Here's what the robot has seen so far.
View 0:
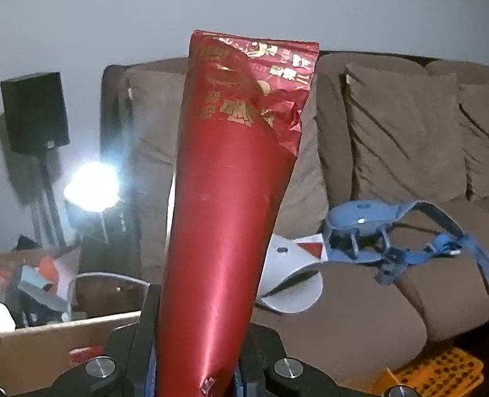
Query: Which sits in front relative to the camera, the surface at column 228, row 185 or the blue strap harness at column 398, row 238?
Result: The surface at column 228, row 185
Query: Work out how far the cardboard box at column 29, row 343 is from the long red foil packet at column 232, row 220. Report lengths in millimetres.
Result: About 424 millimeters
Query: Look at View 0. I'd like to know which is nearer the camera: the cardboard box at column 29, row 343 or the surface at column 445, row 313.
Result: The cardboard box at column 29, row 343
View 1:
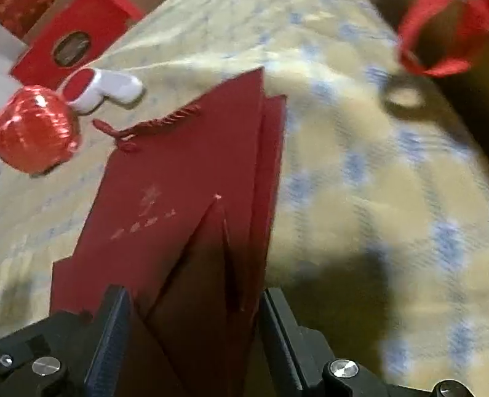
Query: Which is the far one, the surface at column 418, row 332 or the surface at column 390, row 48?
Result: The surface at column 390, row 48
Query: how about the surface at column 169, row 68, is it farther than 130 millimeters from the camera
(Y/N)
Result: Y
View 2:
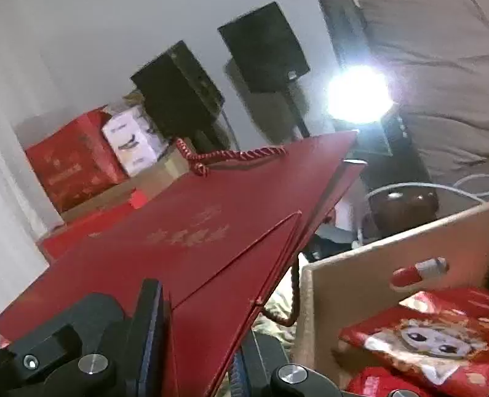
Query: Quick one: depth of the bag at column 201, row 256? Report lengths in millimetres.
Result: About 149 millimeters
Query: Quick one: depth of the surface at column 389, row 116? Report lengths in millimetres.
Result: About 599 millimeters
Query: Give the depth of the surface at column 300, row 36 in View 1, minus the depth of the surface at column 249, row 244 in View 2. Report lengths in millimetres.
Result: 95 millimeters
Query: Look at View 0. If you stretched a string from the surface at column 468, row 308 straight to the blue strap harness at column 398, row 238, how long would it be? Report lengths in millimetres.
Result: About 284 millimeters
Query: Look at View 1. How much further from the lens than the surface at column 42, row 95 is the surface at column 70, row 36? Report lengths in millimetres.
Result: About 390 millimeters
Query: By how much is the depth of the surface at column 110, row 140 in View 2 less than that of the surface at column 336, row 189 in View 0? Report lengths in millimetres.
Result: 233 millimeters
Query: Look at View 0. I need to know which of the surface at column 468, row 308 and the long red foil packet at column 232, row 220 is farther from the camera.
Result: The surface at column 468, row 308
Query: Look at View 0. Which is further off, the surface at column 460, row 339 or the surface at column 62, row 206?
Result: The surface at column 62, row 206
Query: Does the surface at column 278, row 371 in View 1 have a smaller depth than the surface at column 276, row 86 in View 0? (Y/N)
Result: Y
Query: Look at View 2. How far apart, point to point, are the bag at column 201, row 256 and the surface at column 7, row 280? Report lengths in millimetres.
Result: About 817 millimeters
